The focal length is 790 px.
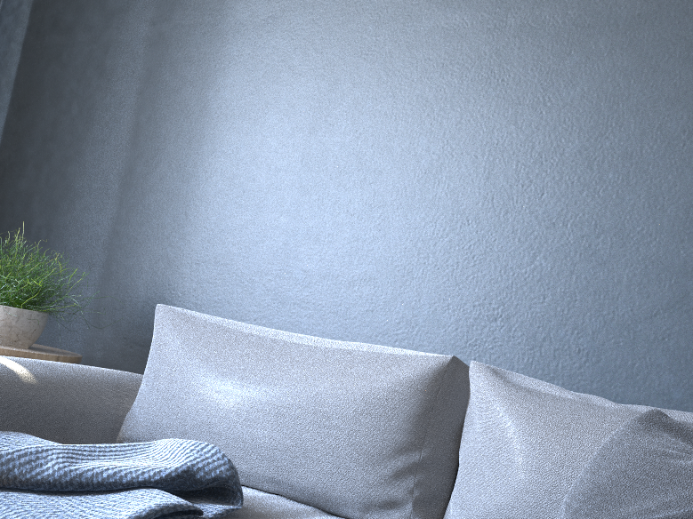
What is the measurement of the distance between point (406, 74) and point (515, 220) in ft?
1.78

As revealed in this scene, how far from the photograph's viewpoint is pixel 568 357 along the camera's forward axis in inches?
72.2

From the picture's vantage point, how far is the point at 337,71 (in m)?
2.32

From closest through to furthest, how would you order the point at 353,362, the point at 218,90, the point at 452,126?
the point at 353,362 → the point at 452,126 → the point at 218,90

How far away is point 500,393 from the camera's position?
1541 mm

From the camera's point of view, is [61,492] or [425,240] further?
[425,240]

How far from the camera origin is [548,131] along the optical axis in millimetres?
1971

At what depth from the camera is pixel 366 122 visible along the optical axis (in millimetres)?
2236

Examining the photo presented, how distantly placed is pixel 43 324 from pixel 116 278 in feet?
1.26

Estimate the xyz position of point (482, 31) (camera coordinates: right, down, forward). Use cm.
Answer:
(36, -61, 212)

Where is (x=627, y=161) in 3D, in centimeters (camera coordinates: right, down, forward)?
(66, -23, 186)

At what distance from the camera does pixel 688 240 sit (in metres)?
1.76

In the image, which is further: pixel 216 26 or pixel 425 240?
pixel 216 26

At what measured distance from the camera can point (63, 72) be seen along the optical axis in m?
2.91

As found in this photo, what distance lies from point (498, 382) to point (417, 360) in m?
0.19

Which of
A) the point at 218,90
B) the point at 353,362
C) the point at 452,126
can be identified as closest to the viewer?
the point at 353,362

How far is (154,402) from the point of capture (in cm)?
190

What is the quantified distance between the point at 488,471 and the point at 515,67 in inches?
42.1

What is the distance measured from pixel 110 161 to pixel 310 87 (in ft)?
2.61

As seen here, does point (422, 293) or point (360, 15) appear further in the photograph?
point (360, 15)

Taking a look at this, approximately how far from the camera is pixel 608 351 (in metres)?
1.79

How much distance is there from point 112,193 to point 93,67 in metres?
0.50

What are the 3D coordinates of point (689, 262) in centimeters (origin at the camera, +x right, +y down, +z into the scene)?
(76, 1, 175)
